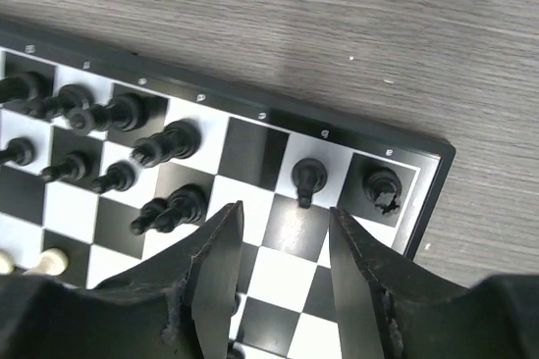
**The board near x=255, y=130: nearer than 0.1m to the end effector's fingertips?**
Yes

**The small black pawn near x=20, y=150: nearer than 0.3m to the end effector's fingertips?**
Yes

